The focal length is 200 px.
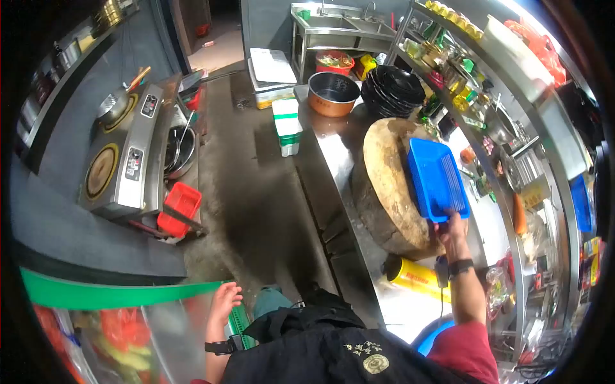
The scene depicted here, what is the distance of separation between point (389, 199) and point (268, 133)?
1.48 metres

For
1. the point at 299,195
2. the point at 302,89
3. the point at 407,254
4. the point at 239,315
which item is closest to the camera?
the point at 407,254

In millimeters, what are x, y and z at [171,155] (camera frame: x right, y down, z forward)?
(-1071, -288, 1221)

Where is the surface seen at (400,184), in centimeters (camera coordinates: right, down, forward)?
(27.1, -2.5, 55.5)

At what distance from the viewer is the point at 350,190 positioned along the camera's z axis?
71.0 cm

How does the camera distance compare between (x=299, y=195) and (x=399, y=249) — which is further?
(x=299, y=195)

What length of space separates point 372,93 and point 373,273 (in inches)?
28.22

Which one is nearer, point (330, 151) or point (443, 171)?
point (443, 171)

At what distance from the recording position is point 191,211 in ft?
4.05

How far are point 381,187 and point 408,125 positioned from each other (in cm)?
33.2

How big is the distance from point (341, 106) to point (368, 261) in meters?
0.63

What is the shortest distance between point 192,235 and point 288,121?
1192 mm

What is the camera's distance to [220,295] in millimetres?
422

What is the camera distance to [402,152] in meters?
0.61

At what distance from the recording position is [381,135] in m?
0.62

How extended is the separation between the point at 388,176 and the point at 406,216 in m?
0.13

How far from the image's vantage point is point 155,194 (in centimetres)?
64.3

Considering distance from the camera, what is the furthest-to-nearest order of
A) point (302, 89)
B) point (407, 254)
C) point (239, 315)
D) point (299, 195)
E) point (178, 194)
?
point (299, 195)
point (178, 194)
point (239, 315)
point (302, 89)
point (407, 254)

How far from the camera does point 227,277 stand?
51.44 inches

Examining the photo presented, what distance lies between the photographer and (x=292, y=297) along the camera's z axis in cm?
123.8

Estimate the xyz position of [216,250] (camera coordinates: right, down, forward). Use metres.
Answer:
(-0.743, 0.449, 1.374)

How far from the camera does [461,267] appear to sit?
34.3cm
